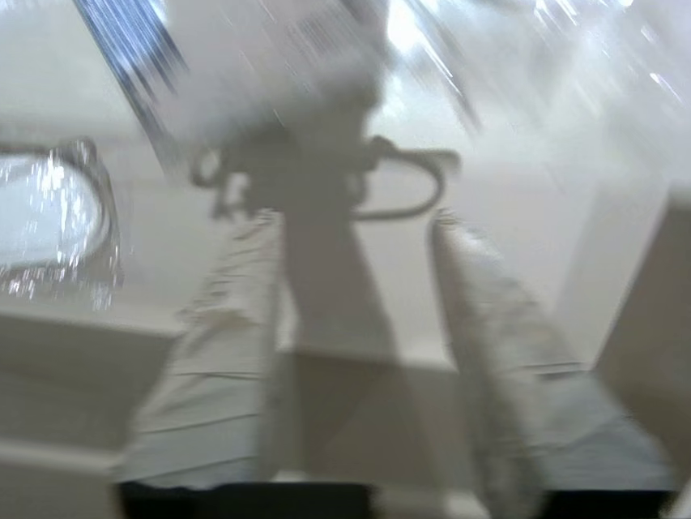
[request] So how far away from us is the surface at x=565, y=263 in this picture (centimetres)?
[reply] About 45 centimetres
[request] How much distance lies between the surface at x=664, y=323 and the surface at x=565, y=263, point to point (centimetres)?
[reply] About 9 centimetres
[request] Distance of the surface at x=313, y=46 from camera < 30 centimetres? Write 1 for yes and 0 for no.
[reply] 0
